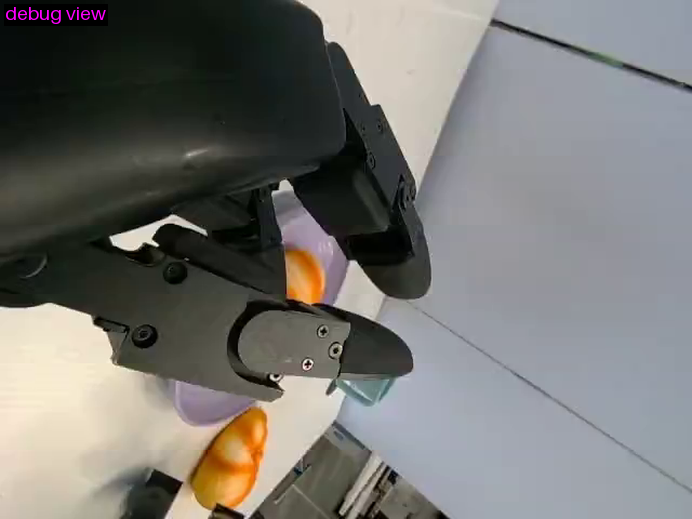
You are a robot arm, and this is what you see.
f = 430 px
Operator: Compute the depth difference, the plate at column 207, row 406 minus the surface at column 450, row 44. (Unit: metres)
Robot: -0.09
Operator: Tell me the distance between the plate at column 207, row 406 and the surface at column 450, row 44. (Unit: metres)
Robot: 0.41
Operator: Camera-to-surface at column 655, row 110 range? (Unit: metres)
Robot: 0.41
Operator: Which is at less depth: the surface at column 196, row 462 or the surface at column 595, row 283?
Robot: surface at column 196, row 462
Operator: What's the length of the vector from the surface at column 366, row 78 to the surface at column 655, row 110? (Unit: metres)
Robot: 0.30
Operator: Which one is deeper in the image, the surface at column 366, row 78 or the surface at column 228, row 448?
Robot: surface at column 228, row 448
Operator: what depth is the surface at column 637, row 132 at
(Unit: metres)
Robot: 0.42
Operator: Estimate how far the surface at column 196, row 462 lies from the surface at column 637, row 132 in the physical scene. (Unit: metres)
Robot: 0.54
